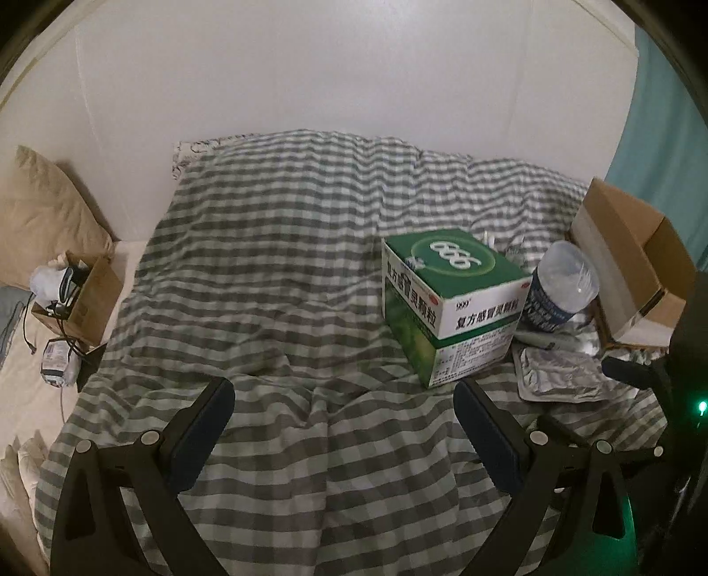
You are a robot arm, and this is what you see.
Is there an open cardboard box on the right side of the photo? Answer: Yes, an open brown cardboard box is on the right.
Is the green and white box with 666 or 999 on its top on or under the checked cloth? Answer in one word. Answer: On
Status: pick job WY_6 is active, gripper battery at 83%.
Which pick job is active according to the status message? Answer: WY_6
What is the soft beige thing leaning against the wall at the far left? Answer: A pillow or cushion
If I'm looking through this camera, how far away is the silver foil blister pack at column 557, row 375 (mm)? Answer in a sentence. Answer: In camera coordinates, the silver foil blister pack at column 557, row 375 has a depth of 159 millimeters.
